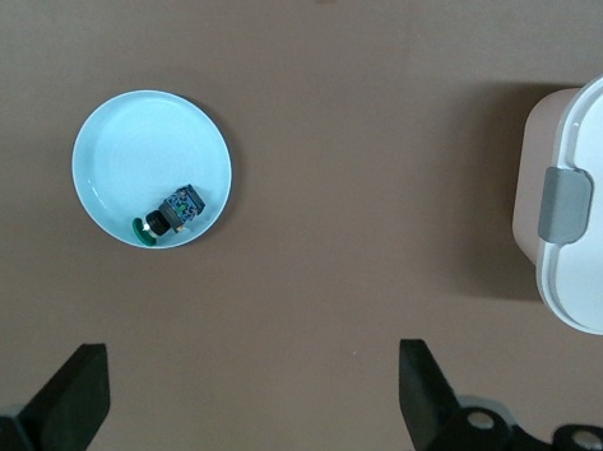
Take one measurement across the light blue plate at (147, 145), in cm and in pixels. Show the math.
Physical size ≈ 18.4 cm
Edge pixels: (73, 169), (231, 169)
Size in pixels = 231 − 73 = 158 px
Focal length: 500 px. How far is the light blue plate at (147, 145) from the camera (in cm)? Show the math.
Depth = focal length × physical size ÷ size in pixels = 500 × 18.4 ÷ 158 = 58.2 cm
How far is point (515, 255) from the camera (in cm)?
57.7
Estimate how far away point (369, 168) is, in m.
0.568
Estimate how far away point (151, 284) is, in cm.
60.8
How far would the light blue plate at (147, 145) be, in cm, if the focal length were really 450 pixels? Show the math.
Depth = focal length × physical size ÷ size in pixels = 450 × 18.4 ÷ 158 = 52.4 cm
